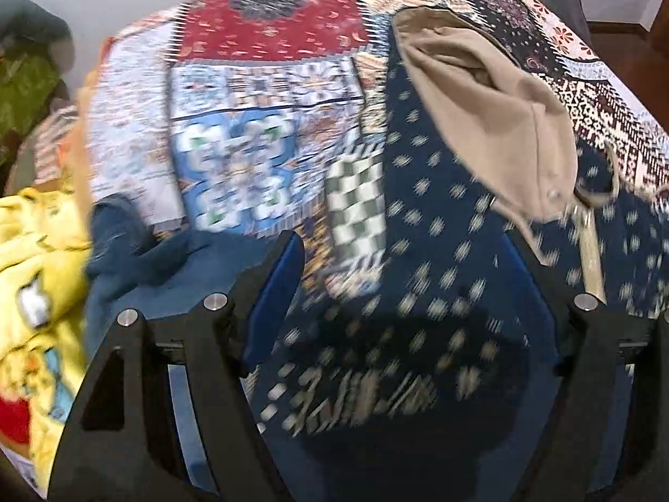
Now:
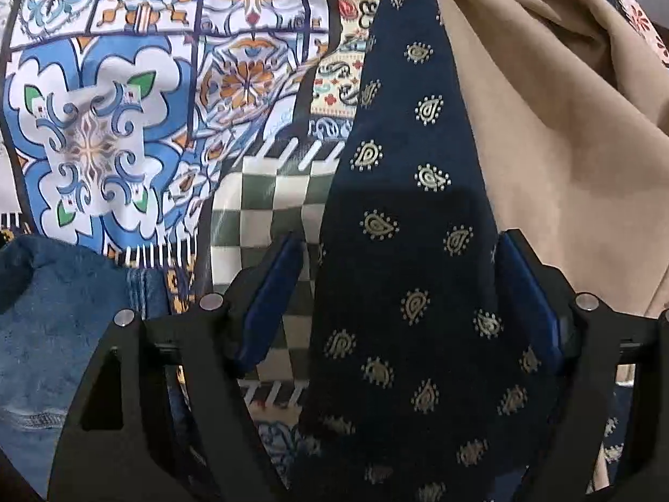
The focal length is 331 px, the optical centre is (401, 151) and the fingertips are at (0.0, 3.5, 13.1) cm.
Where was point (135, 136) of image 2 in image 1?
[265, 163]
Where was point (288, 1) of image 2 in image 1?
[336, 84]
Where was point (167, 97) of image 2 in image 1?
[283, 140]
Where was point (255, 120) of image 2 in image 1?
[336, 144]
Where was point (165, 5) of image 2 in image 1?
[271, 93]
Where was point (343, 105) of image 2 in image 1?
[379, 127]
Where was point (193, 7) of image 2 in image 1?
[287, 93]
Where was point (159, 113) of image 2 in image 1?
[279, 150]
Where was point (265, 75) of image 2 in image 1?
[334, 124]
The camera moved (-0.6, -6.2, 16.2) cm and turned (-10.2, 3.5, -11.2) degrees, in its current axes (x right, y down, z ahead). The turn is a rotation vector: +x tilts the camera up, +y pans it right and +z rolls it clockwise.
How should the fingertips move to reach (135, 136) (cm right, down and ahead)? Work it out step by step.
Same point in image 1: (265, 163)
Lens distortion: too large to triangulate
Depth ≈ 13.2 cm
Right of the camera ≈ -14.0 cm
Down from the camera ≈ -0.8 cm
Offset = (right, down, depth) - fingertips = (-14.0, -0.8, 13.2) - (0.0, 3.5, 13.1) = (-14.0, -4.3, 0.1) cm
Between the fingers? no
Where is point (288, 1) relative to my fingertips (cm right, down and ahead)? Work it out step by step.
Same point in image 1: (336, 84)
Lens distortion: too large to triangulate
Depth ≈ 16.9 cm
Right of the camera ≈ -6.5 cm
Down from the camera ≈ -8.6 cm
Offset = (right, down, depth) - fingertips = (-6.5, -8.6, 16.9) - (0.0, 3.5, 13.1) = (-6.5, -12.1, 3.8) cm
Between the fingers? no
